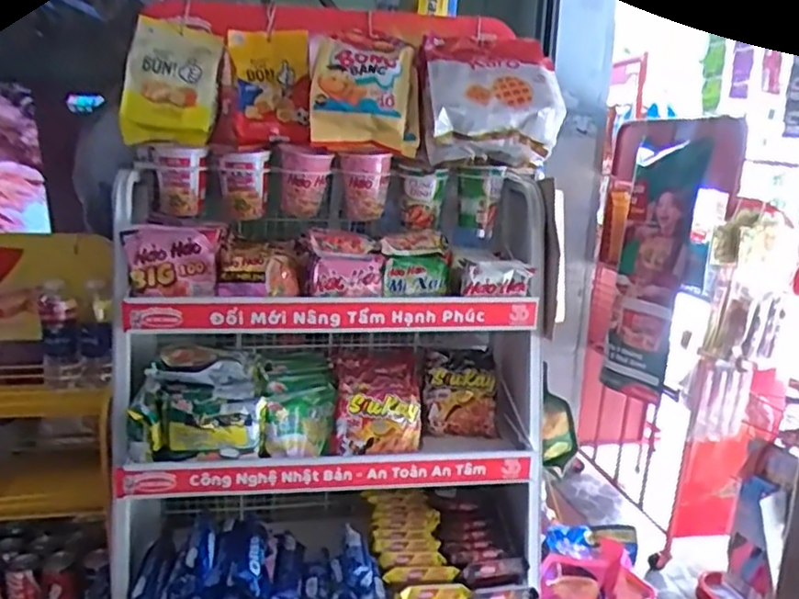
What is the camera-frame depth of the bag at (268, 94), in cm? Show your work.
Edges: (265, 31), (265, 144)
Actual size parallel to the image plane ≈ 20.8 cm
Size in pixels = 144 - 31 = 113 px
Focal length ≈ 690 px
Distance = focal length × actual size / size in pixels = 690 × 20.8 / 113 = 127.0 cm
